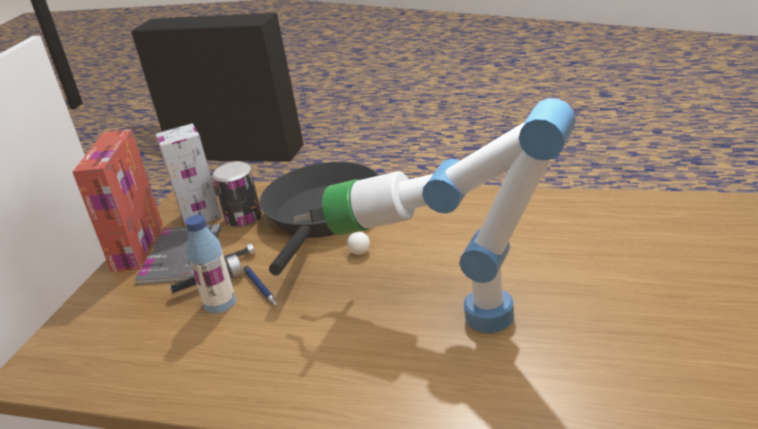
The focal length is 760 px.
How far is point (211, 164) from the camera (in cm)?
367.8
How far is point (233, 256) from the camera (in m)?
1.331
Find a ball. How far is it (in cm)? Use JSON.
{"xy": [358, 243], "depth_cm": 132.9}
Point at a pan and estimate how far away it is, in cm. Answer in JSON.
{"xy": [303, 197], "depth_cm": 154.8}
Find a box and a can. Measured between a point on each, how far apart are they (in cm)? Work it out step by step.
Box: at (119, 199), depth ~ 135.0 cm
Can: at (237, 194), depth ~ 144.7 cm
Gap in the image plane ~ 19.1 cm
Depth gap = 144.7 - 135.0 = 9.7 cm
Straight-line distance = sqrt(gap in the image plane**2 + depth gap**2) = sqrt(19.1**2 + 9.7**2) = 21.4 cm
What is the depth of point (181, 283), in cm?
130.5
